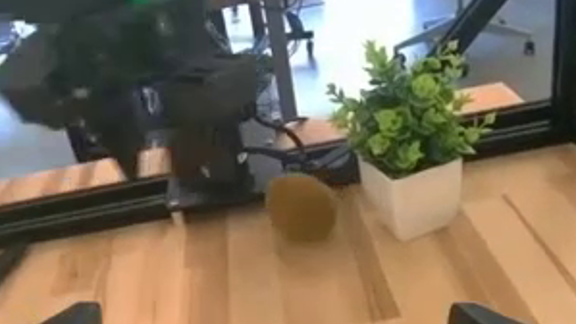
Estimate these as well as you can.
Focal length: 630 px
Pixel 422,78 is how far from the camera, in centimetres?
Depth: 49.5 cm.
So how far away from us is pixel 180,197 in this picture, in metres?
The camera is 0.647 m from pixel 180,197.
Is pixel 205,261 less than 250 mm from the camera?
no
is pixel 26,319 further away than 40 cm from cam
yes
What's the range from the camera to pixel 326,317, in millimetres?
Depth: 481 mm.
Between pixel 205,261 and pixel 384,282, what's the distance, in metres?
I'd say 0.169 m.
